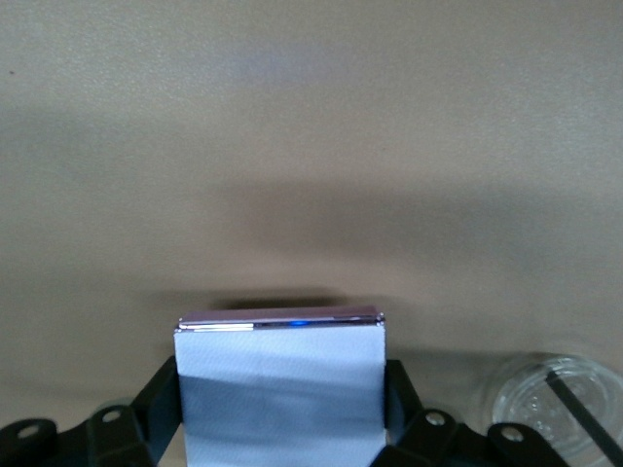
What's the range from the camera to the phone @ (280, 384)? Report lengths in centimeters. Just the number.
13.4
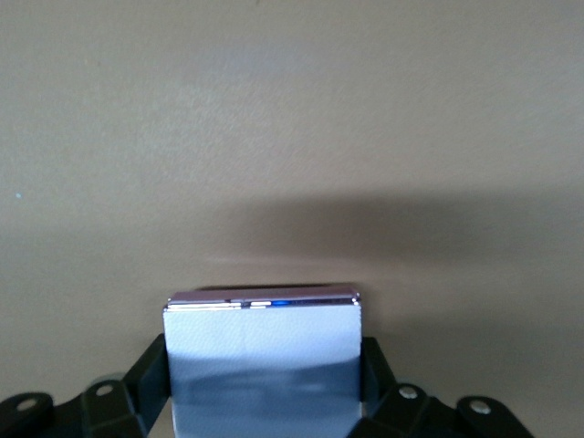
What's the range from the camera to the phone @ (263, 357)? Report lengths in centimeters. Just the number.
14.0
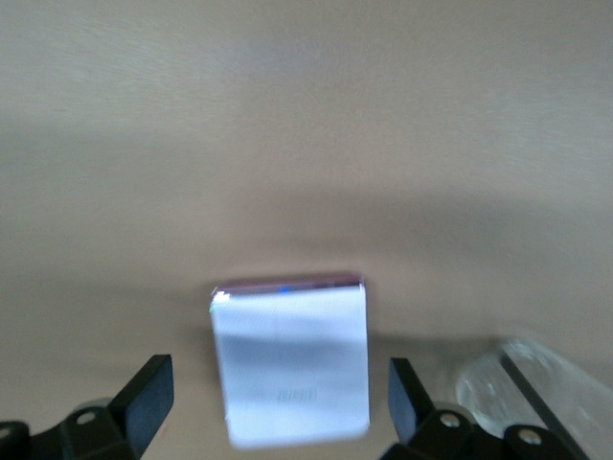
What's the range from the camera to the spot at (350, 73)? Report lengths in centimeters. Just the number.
16.7
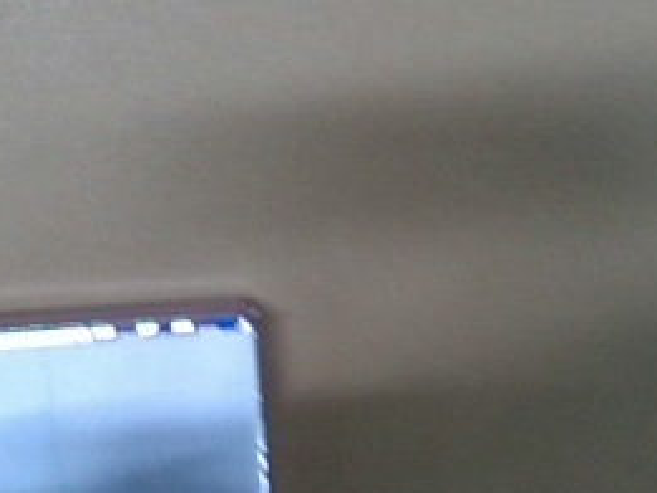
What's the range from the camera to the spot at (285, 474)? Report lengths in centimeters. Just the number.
22.4
